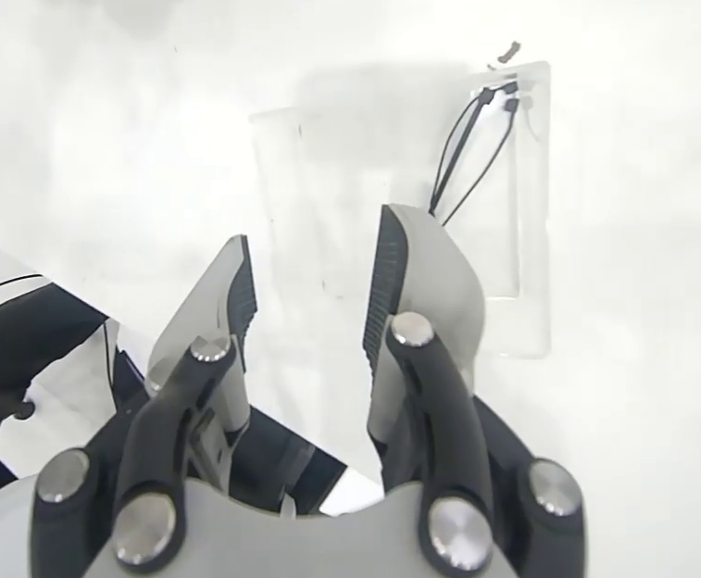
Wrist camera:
Query: What's the distance to the spot at x=346, y=229 from the camera position? I need it in cm. Format: JSON
Result: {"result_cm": 18.7}
Query: Which is nearer in depth, the spot at x=312, y=322 or the spot at x=541, y=37? Format: JSON
Result: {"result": "spot at x=541, y=37"}
Query: Which has the lower depth value, the spot at x=282, y=298 or the spot at x=86, y=425? Format: JSON
Result: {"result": "spot at x=282, y=298"}
Query: Which sits further from the lens, the spot at x=97, y=403 or the spot at x=630, y=343? Format: JSON
Result: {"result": "spot at x=97, y=403"}
Query: Distance, the spot at x=86, y=425 to the spot at x=346, y=229? I need it in cm. Format: JSON
Result: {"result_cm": 147.0}
Query: For the log: distance between the spot at x=541, y=37 and the spot at x=630, y=343? I need it in cm. Format: JSON
Result: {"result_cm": 12.4}
Query: Checking: how far is the spot at x=282, y=298 from the spot at x=97, y=403? I need it in cm. Format: JSON
Result: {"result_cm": 133.1}
